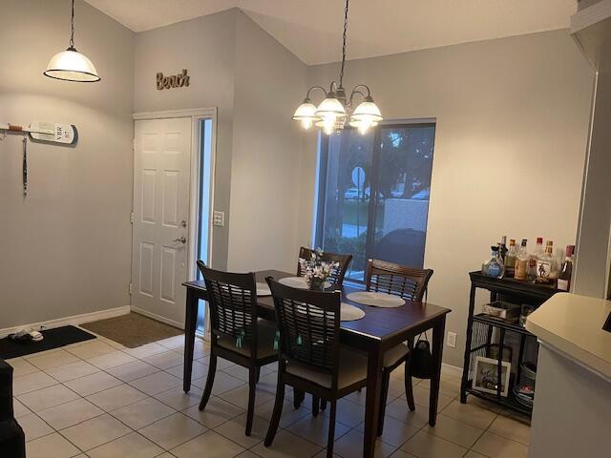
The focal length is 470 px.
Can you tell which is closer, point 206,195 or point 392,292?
point 392,292

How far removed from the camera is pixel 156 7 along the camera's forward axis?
4043mm

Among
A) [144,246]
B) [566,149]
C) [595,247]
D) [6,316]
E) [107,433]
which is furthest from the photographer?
[144,246]

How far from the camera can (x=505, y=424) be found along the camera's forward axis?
3014 millimetres

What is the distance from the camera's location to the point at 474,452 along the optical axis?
8.71ft

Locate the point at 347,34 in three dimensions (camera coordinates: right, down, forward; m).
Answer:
(0.34, -1.58, 3.80)

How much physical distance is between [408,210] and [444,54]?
1288 mm

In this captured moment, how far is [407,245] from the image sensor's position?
13.5ft

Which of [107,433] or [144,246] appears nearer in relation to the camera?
[107,433]

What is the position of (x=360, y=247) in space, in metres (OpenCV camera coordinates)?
(0.52, 0.18, 4.46)

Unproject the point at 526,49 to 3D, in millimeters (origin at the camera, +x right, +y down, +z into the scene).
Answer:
(1550, -1262, 3285)

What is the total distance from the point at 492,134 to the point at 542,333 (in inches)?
90.6

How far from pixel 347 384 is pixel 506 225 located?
180 centimetres

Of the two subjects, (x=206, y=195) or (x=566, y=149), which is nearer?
(x=566, y=149)

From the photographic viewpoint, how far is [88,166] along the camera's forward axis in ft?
14.5

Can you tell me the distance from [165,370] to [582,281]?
2859 millimetres

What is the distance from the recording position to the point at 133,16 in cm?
430

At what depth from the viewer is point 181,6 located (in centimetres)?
395

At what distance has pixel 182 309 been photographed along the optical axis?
4453mm

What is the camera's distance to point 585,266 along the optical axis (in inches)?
80.6

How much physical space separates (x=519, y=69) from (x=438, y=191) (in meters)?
1.04

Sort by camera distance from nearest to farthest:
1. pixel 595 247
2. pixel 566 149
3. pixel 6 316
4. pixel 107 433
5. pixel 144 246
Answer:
pixel 595 247
pixel 107 433
pixel 566 149
pixel 6 316
pixel 144 246

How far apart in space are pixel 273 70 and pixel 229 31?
1.70ft
